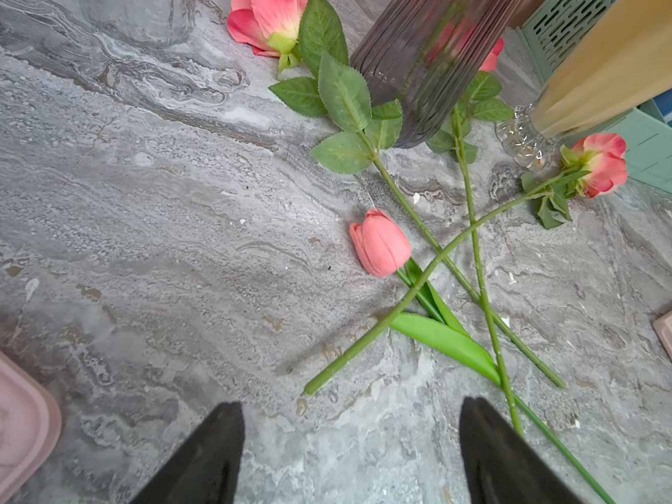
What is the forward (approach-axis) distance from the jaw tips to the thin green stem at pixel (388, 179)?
20.2cm
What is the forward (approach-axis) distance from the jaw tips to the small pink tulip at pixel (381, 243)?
13.4cm
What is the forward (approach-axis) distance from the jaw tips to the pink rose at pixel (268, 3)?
24.6cm
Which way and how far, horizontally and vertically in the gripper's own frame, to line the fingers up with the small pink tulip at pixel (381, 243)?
right 2.0cm, down 2.8cm
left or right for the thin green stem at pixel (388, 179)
right
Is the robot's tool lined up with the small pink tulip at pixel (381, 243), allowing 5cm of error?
yes
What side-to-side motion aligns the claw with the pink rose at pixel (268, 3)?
left 6.6cm
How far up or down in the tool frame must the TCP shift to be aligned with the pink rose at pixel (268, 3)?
up 11.1cm
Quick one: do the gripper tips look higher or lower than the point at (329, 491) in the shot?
higher
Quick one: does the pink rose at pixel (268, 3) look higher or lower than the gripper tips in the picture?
higher
